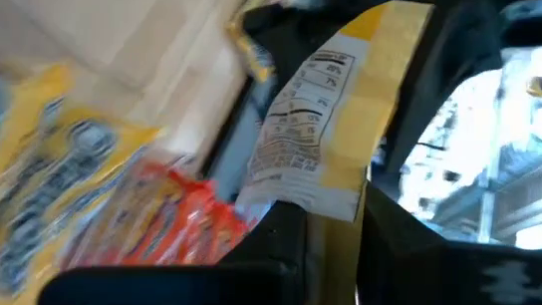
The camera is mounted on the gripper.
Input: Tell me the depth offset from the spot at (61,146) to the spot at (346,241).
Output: -3.4 inches
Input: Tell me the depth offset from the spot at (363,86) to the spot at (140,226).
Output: 6.0 inches
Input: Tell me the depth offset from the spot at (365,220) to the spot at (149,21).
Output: 9.7 inches
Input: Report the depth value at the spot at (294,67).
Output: 7.2 inches
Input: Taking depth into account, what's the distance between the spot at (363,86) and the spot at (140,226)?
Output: 8.6 inches
